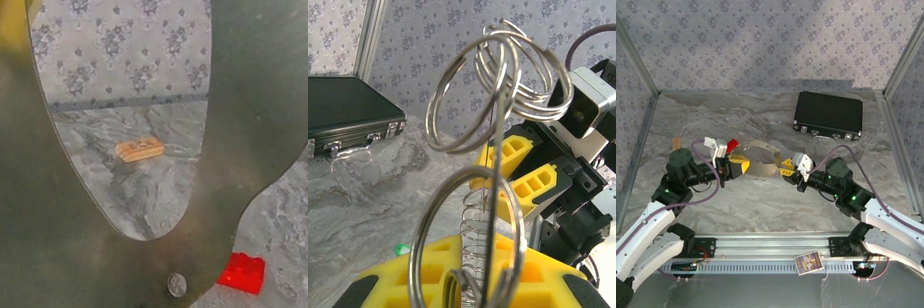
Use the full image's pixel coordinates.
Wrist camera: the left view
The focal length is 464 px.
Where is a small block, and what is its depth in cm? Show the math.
Location: (241, 272)
Edge pixels: (238, 289), (248, 256)
Size in the image = sqrt((248 - 238)^2 + (289 - 256)^2) = 34 px
Physical size: about 3.4 cm
Depth = focal length * physical size / size in the image = 464 * 3.4 / 34 = 46.4 cm
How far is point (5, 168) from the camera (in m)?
0.127
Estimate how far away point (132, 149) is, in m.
0.621
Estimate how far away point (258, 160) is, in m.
0.076
